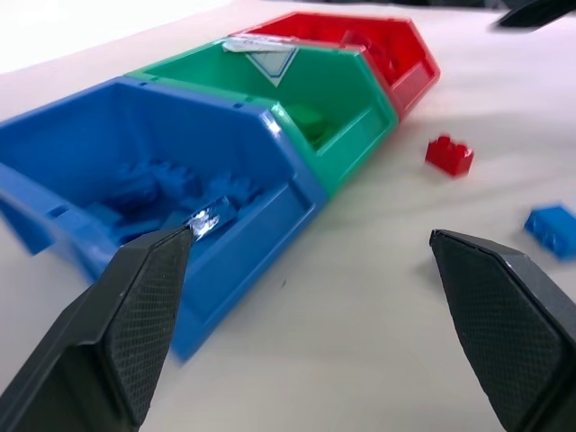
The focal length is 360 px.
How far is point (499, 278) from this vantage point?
0.072m

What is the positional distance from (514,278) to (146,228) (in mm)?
198

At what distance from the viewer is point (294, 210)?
0.654 feet

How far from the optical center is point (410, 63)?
371 millimetres

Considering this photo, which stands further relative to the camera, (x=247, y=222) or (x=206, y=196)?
(x=206, y=196)

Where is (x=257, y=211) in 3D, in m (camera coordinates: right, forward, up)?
(-0.014, 0.182, 0.003)

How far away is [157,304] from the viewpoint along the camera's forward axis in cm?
7.4

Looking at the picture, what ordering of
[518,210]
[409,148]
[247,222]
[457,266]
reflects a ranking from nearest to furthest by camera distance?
[457,266] → [247,222] → [518,210] → [409,148]

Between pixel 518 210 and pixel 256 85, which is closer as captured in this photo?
pixel 518 210

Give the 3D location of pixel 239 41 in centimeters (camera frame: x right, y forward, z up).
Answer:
(-4.2, 32.4, 16.1)

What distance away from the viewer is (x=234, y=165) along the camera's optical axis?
226 millimetres

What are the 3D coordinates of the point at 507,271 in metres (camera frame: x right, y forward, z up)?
(0.045, 0.071, -0.011)

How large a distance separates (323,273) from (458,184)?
0.134 meters

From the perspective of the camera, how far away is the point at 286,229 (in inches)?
7.58

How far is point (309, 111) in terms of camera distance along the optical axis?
28.9 cm

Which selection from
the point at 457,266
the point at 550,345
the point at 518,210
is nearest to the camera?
the point at 550,345

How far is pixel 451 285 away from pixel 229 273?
10.1cm

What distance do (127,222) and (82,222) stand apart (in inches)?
4.04

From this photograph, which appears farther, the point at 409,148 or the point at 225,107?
the point at 409,148

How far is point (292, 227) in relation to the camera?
0.641 feet

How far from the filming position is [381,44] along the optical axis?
383 millimetres

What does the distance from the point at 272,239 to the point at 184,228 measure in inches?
3.50

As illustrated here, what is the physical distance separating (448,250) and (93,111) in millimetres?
240
